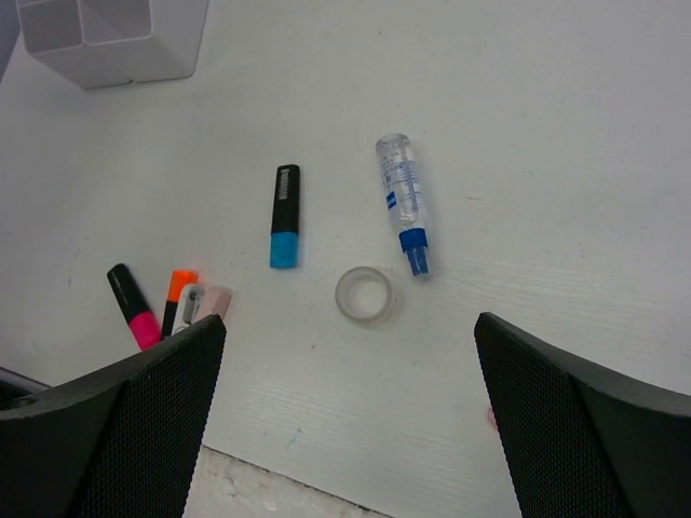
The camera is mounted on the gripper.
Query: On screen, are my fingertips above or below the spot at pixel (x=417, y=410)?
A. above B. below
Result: A. above
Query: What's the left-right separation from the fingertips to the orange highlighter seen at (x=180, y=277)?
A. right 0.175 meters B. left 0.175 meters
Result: B. left 0.175 meters
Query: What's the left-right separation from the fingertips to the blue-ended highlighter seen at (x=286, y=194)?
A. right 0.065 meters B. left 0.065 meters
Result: B. left 0.065 meters
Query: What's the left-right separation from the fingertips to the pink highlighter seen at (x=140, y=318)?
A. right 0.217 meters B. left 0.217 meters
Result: B. left 0.217 meters
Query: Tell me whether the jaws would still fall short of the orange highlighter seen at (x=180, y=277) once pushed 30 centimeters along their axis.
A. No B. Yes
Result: A. No
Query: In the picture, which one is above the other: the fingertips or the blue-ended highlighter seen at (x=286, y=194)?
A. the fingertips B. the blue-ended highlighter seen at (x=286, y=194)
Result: B. the blue-ended highlighter seen at (x=286, y=194)
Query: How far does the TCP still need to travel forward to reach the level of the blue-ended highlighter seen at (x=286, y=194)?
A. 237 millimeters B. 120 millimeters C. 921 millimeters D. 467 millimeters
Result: A. 237 millimeters
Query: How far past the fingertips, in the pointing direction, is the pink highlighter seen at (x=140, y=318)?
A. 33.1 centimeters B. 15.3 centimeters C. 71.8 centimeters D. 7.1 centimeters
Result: B. 15.3 centimeters
